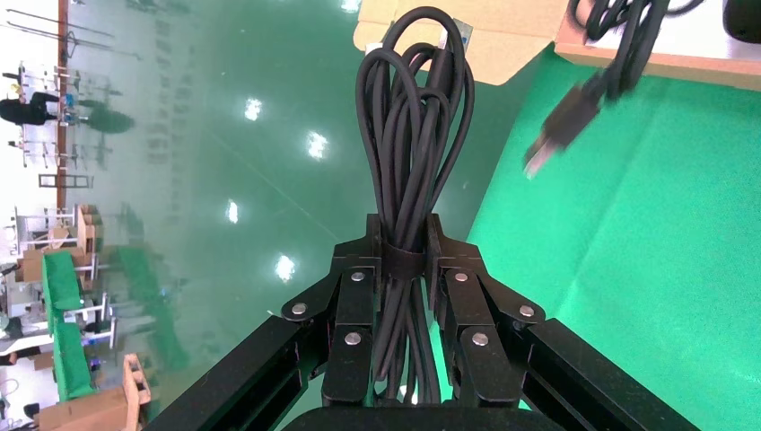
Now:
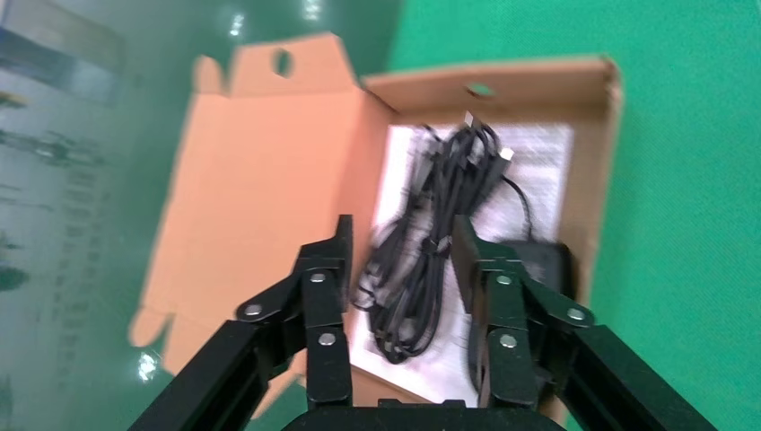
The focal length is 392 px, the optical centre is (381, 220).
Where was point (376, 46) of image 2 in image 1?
out of view
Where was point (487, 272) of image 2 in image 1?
on the gripper
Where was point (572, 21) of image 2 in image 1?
out of view
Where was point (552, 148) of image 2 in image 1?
out of view
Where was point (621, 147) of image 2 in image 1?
out of view
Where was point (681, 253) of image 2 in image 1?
out of view
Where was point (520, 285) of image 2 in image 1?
on the gripper
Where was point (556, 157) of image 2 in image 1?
out of view
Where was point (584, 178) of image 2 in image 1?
out of view
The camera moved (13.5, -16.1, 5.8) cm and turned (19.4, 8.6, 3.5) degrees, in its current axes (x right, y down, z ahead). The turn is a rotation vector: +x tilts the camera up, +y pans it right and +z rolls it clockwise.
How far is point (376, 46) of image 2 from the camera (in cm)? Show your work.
Match in image 1: out of view, so can't triangulate
Estimated depth ≈ 35.7 cm
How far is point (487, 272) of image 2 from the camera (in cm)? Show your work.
Match in image 1: it moves with the camera, so can't triangulate
Estimated depth ≈ 12.4 cm
